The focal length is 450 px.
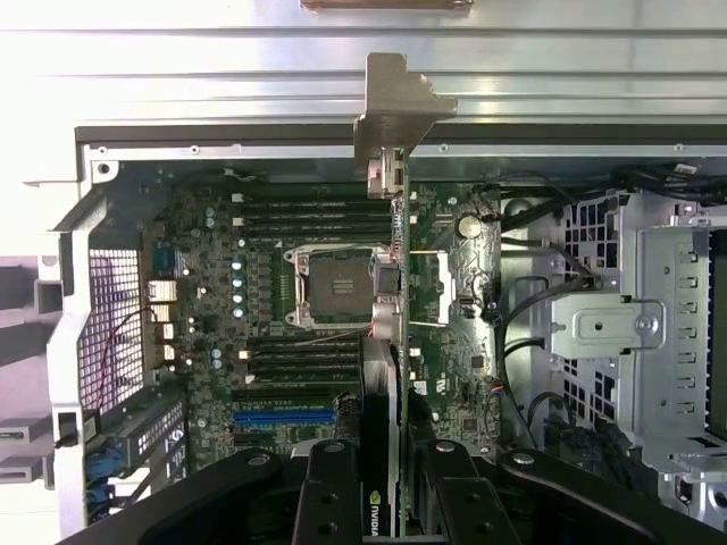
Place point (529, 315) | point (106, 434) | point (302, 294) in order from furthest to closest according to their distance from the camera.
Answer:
point (529, 315), point (302, 294), point (106, 434)

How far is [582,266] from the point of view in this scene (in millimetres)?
379

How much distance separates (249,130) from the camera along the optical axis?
244 mm

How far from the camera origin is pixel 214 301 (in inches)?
15.57

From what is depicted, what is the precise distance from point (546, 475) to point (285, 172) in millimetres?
309

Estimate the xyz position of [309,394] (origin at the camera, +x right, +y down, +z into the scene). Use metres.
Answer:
(-0.047, 0.104, 0.398)

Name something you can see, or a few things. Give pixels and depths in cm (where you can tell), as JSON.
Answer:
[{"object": "gpu", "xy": [386, 342], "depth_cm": 15.3}, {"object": "empty processor socket", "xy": [335, 285], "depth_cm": 39.6}, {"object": "green motherboard", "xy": [454, 295]}]

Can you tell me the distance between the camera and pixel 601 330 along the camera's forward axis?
1.074 ft

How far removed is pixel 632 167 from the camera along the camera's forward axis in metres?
0.33

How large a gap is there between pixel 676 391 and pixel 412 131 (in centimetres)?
32.7

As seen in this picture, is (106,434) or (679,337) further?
(679,337)

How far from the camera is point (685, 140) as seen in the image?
0.835 feet

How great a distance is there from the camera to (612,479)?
33.4 centimetres

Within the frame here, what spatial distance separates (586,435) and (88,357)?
349 mm

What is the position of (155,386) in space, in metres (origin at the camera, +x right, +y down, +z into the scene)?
(-0.173, 0.091, 0.372)

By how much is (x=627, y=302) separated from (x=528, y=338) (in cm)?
10.8

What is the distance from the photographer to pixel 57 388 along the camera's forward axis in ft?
0.81

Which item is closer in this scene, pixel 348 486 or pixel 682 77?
pixel 348 486
